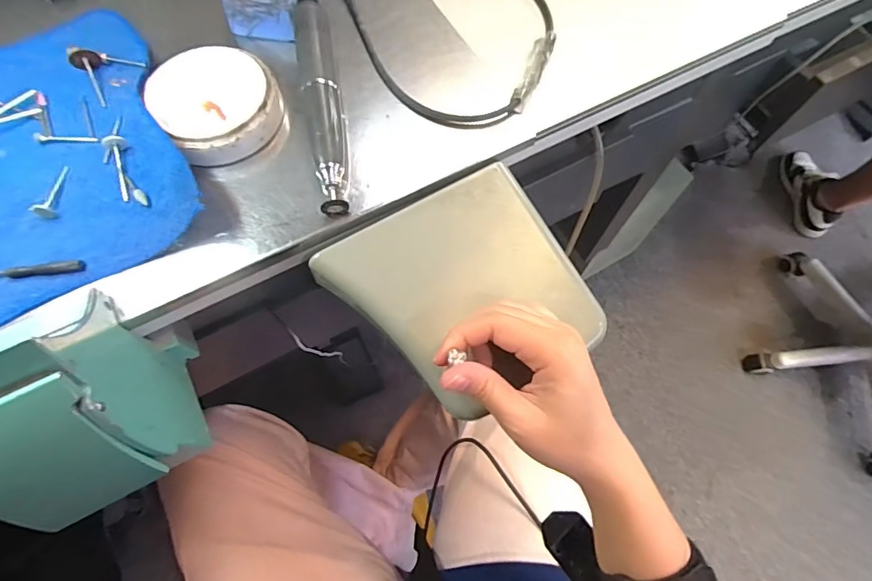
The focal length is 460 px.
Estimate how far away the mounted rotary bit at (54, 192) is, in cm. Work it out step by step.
Edges: (69, 169), (33, 213)
Actual size ~ 3.8 cm
Size in pixels = sqrt((69 - 33)**2 + (213 - 169)**2) = 57 px
Distance from the camera = focal length * actual size / size in pixels = 460 * 3.8 / 57 = 30.7 cm
